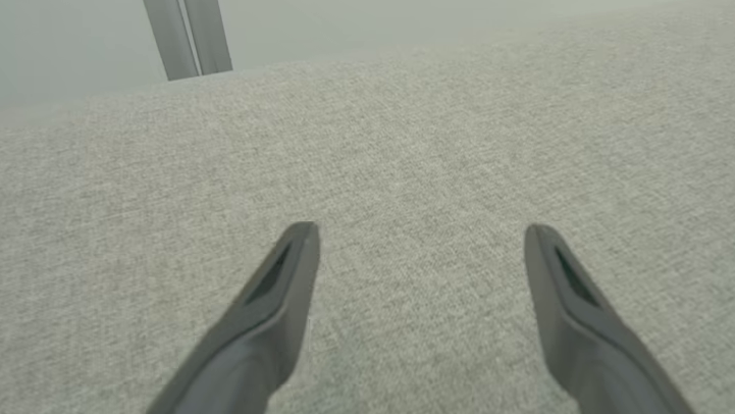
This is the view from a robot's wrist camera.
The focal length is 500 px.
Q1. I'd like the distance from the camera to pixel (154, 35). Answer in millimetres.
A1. 566 millimetres

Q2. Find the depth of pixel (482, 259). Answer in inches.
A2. 5.6 inches

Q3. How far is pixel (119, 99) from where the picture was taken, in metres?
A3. 0.272 metres

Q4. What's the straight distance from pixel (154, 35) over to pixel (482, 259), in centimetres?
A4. 54.1 centimetres

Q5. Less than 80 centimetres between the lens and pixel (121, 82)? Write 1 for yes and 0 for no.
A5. 1

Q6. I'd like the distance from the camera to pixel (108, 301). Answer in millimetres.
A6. 140 millimetres

